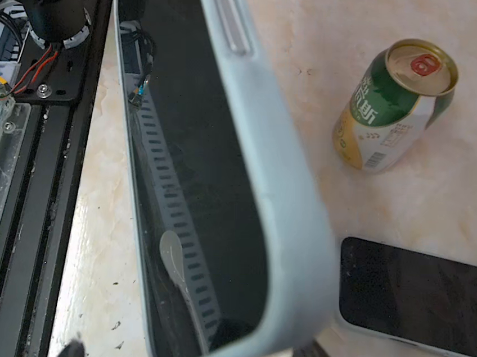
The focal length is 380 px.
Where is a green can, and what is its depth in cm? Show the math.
Location: (394, 104)
Edges: (362, 77), (422, 132)
Apparent size = sqrt((422 - 362)^2 + (132 - 77)^2) = 81 px
Actual size ≈ 6.2 cm
Distance from the camera = focal length * actual size / apparent size = 380 * 6.2 / 81 = 29.1 cm
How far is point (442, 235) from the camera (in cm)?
34.6
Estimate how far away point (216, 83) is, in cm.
6.5
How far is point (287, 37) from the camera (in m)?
0.46
